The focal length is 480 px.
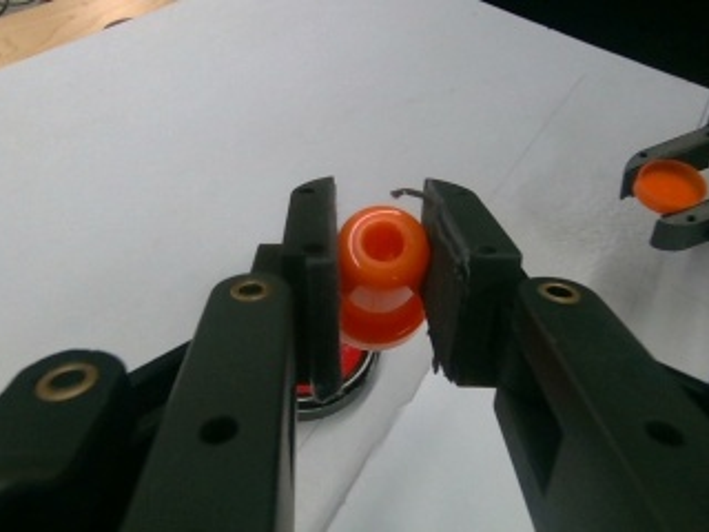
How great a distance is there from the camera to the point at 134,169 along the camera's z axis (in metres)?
0.258

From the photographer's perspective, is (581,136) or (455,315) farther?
(581,136)

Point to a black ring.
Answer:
(355, 384)

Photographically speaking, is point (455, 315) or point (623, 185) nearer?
point (455, 315)

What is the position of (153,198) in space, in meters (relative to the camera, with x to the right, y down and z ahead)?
(-0.104, -0.035, 0.247)

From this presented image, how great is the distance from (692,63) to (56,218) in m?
0.564

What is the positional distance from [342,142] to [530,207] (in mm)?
120

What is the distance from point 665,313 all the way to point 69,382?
27.1 cm

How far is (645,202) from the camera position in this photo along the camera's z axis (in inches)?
8.29

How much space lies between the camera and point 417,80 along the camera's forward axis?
0.355 meters

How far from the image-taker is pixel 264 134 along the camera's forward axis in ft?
0.960

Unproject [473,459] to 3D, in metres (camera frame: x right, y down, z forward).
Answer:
(0.046, 0.075, 0.186)

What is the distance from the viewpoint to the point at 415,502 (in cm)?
17.3

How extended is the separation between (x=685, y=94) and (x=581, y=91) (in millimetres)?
97

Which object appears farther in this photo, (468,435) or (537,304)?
(468,435)

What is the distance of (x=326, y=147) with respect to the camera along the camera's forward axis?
29.3 cm

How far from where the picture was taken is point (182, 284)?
21.7 centimetres

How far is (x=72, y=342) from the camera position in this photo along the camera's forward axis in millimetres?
191
